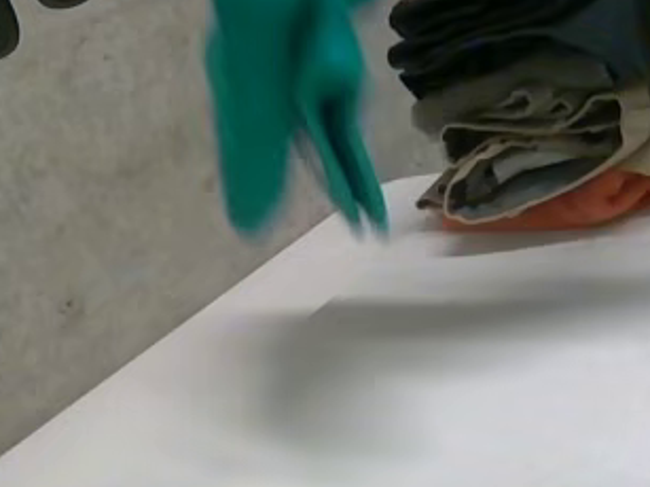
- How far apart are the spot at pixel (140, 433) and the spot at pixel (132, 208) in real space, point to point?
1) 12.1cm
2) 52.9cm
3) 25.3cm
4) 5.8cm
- 3
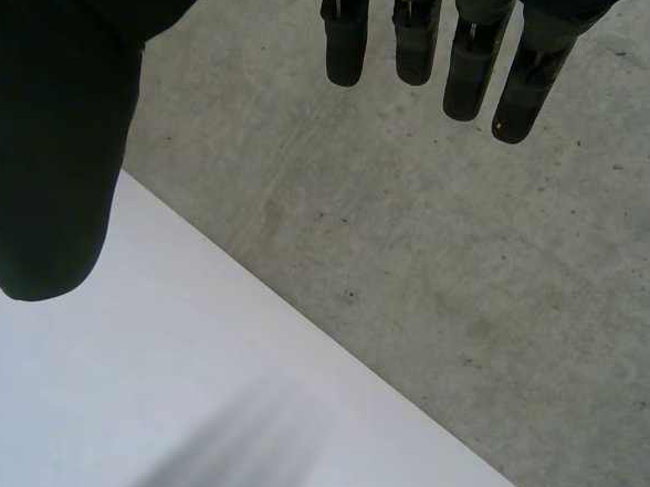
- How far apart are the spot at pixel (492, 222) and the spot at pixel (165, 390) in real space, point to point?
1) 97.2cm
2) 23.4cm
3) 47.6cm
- 3
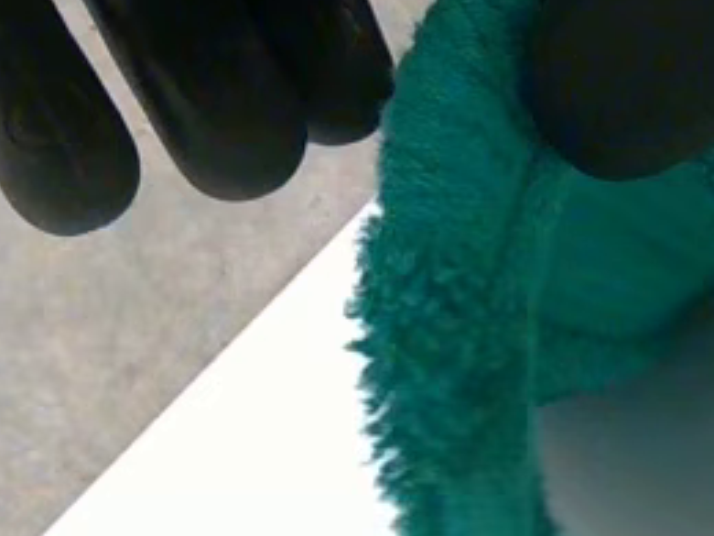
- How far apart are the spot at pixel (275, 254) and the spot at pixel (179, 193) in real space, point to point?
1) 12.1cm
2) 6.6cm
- 2
